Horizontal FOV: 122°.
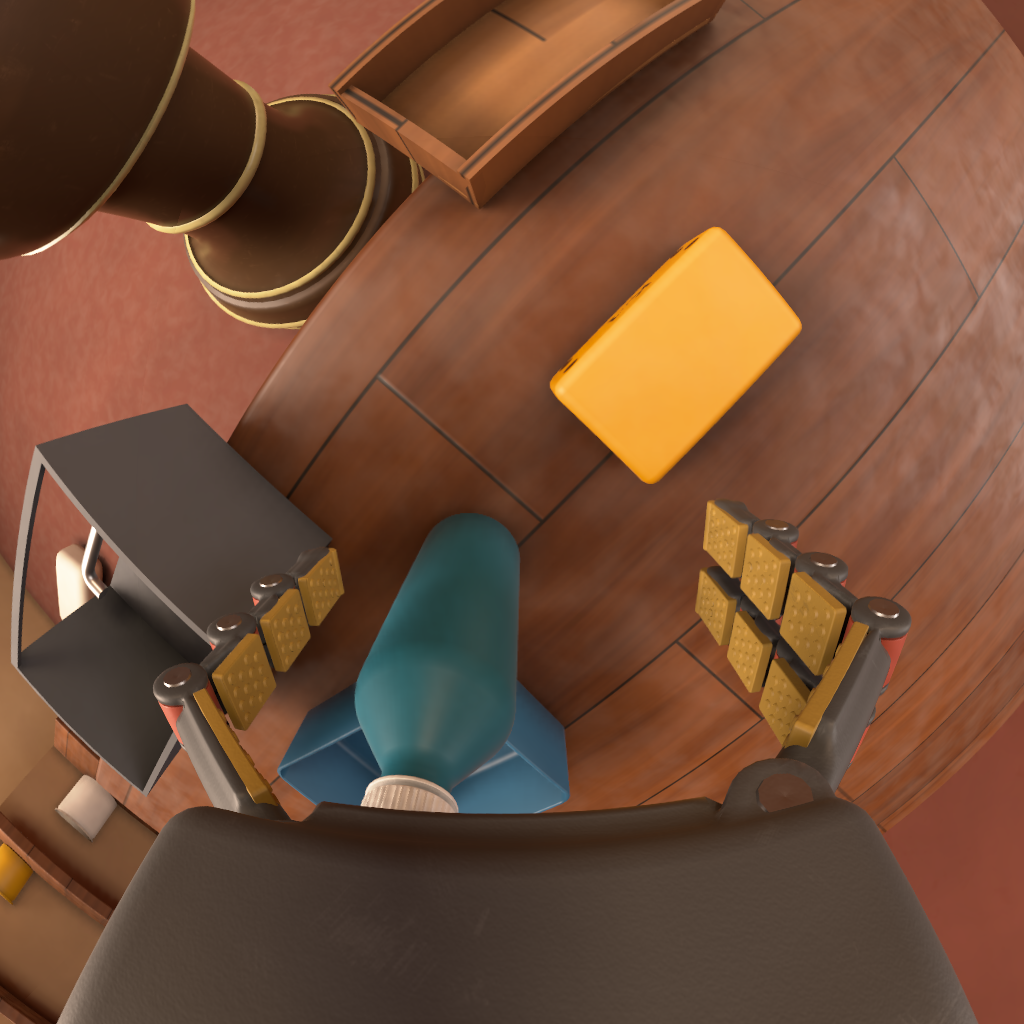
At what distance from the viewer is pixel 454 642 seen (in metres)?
0.157

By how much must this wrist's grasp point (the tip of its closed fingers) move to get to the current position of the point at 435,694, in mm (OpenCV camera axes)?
(-27, 38, -27)

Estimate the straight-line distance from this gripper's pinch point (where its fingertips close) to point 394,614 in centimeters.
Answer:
5.6

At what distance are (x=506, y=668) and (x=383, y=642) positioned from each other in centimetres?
4.5

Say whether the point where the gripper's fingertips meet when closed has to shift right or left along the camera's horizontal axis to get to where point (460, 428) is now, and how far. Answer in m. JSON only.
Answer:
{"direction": "left", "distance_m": 0.032}

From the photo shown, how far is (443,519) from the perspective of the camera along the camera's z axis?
287 mm

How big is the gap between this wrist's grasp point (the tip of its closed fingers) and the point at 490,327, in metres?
0.146

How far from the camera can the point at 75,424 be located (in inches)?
41.43

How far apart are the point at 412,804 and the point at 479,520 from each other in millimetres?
178

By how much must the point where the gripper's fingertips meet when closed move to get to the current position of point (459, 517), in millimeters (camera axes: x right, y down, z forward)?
(-33, -16, 106)

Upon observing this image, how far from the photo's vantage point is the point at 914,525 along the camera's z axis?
11.00 inches

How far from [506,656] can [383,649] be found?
0.046 metres

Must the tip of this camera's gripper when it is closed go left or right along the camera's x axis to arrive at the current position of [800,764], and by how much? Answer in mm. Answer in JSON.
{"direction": "right", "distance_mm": 36}

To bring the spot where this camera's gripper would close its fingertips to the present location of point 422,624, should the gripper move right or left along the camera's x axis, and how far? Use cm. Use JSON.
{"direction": "left", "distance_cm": 3.5}

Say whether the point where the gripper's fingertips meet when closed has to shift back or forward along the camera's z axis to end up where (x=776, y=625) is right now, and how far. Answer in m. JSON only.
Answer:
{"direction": "back", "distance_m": 0.041}

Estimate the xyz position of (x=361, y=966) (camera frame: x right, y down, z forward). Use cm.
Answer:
(-1.3, 4.0, 2.7)

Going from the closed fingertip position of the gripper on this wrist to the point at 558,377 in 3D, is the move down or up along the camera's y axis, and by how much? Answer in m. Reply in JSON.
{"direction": "up", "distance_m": 0.084}

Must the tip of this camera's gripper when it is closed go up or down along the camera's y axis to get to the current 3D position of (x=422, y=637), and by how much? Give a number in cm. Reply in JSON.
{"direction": "down", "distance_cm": 2.4}

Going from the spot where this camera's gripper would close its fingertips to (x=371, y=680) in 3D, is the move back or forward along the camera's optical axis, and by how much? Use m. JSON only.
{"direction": "back", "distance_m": 0.018}

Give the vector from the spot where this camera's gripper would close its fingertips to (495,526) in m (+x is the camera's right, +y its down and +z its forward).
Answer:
(-0.012, -0.011, 0.104)
